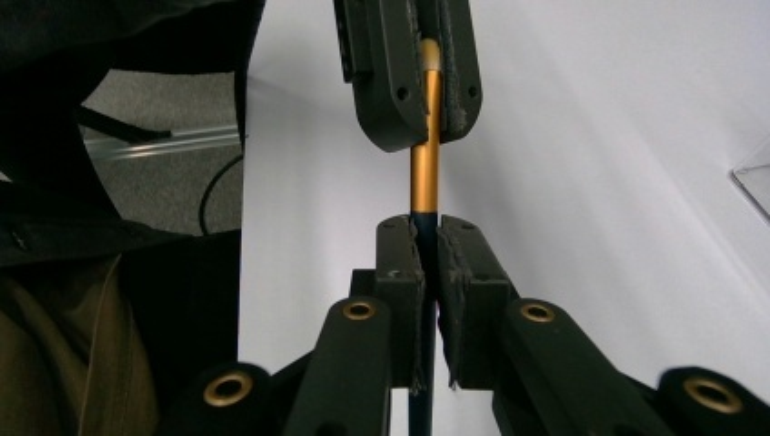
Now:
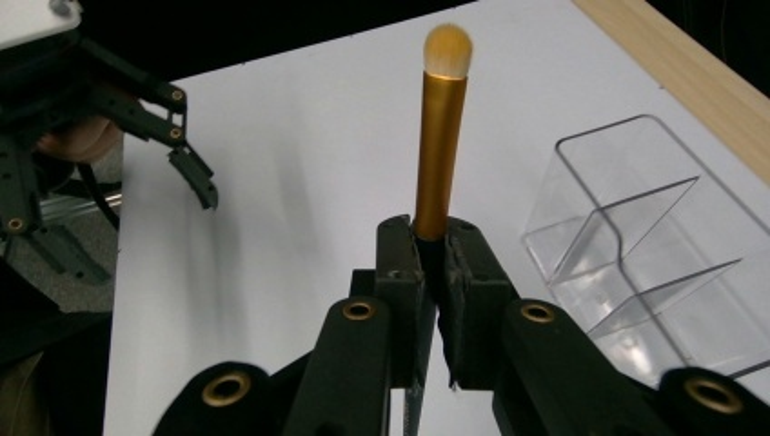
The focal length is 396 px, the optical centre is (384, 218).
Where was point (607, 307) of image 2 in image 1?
out of view
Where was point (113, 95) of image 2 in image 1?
out of view
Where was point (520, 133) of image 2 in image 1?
[702, 71]
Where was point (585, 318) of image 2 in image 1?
out of view
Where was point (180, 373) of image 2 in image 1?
[325, 269]
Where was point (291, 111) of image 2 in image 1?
hidden
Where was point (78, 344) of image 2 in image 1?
[160, 251]
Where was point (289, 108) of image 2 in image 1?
hidden
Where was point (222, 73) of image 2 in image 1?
out of view
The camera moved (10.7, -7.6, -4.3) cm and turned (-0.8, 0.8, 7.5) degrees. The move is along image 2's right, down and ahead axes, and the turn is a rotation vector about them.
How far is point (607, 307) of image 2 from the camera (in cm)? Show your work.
Same point in image 1: out of view, so can't triangulate
Depth by eye: about 20.9 cm
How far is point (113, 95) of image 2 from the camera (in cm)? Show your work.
Same point in image 1: out of view, so can't triangulate
Depth by eye: about 21.6 cm
